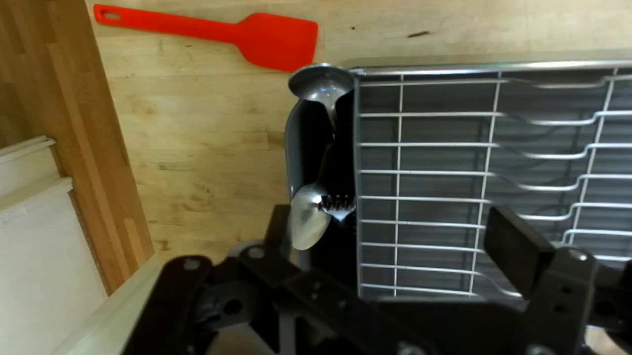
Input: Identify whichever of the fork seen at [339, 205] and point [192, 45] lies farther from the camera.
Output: point [192, 45]
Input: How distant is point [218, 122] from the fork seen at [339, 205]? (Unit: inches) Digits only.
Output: 9.3
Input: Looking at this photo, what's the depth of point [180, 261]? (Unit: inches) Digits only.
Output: 4.2
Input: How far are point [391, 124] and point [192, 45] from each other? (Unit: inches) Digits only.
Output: 9.7
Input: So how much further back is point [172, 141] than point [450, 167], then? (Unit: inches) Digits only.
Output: 4.3
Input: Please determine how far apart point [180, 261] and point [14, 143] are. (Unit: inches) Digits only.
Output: 83.4
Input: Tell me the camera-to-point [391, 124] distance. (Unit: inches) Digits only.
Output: 14.1
